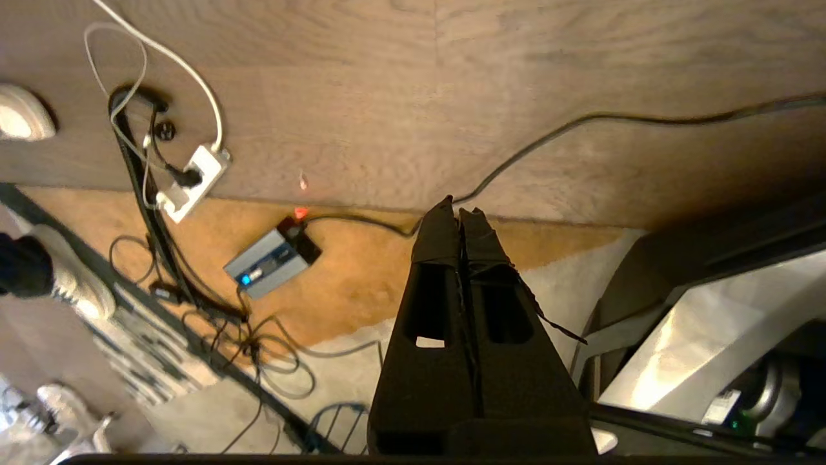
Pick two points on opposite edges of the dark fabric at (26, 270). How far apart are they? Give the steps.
True size ≈ 15.8 cm
Edges: (26, 236), (26, 297)
Apparent size = 297 - 236 = 61 px
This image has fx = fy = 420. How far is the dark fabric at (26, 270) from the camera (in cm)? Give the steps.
Distance = focal length × true size / apparent size = 420 × 15.8 / 61 = 108.8 cm
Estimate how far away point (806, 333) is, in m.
0.377
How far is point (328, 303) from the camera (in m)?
0.956
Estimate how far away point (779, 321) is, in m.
0.377
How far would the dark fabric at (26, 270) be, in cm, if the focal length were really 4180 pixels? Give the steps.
Distance = focal length × true size / apparent size = 4180 × 15.8 / 61 = 1082.7 cm
